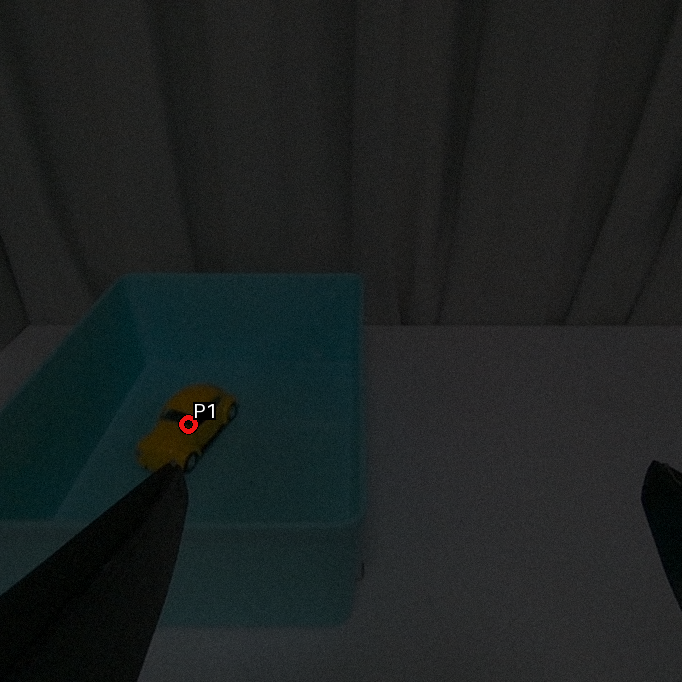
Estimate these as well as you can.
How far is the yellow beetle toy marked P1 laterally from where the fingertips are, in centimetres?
left by 14.1
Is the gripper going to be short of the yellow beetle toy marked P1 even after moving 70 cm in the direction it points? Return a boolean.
False
